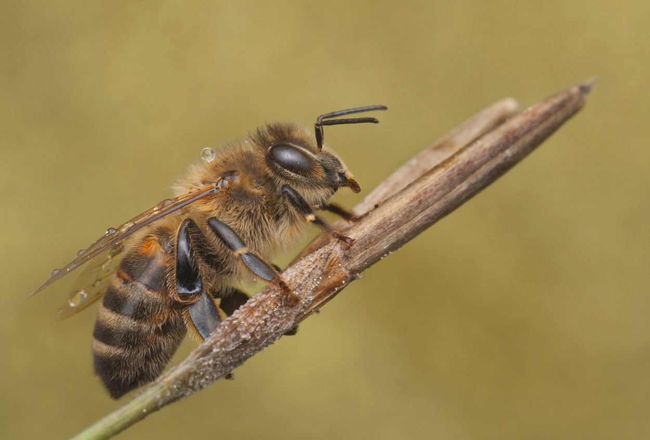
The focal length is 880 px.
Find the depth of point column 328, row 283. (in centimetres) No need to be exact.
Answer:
About 3 centimetres.
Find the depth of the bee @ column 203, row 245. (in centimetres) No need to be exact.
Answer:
About 4 centimetres.
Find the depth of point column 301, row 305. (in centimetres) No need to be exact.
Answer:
About 3 centimetres.
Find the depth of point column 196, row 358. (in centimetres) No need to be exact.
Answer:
About 3 centimetres.
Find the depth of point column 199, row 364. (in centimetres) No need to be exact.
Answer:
About 3 centimetres.
